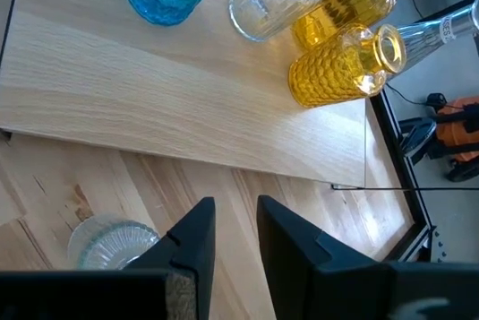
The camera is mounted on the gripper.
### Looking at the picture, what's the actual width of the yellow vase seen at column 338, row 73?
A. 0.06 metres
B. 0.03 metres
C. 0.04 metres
A

